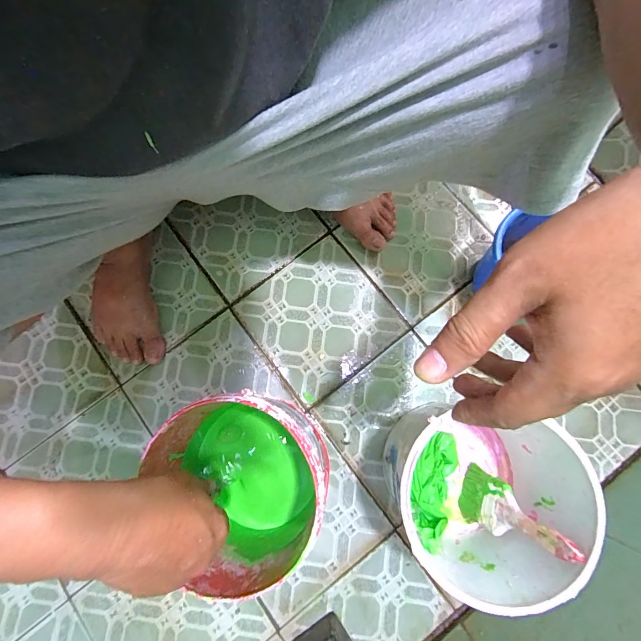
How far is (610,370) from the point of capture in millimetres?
137

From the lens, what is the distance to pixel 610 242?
0.413ft

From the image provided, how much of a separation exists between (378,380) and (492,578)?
0.868ft

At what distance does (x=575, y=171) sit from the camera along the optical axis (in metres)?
0.285

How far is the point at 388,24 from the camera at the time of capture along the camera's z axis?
0.854 feet

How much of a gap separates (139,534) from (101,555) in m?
0.022

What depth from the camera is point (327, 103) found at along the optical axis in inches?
10.56

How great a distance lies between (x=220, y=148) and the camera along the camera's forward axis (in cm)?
29.1

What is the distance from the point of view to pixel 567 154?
0.269 meters

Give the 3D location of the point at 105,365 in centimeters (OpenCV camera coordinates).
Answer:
(-33.5, 7.0, 56.3)

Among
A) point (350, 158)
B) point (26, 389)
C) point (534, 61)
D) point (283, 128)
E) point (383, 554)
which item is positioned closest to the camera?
point (534, 61)

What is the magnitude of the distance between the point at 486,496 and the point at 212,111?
0.511 m

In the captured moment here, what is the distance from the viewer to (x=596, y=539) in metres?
0.332

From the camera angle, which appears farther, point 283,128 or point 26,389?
point 26,389

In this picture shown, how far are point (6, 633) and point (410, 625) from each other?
55.2 cm

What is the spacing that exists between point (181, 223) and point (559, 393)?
59.5 centimetres

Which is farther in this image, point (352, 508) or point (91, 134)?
point (352, 508)

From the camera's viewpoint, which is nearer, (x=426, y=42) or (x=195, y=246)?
(x=426, y=42)

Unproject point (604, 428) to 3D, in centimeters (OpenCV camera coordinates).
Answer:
(41.3, 15.6, 52.6)

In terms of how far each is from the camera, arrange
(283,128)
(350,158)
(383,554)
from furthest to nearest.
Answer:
(383,554) > (350,158) > (283,128)

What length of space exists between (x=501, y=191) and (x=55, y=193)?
356 millimetres

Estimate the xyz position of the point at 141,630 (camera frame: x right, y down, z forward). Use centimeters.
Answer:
(-24.3, 42.2, 49.2)

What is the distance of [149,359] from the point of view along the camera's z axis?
0.542 metres
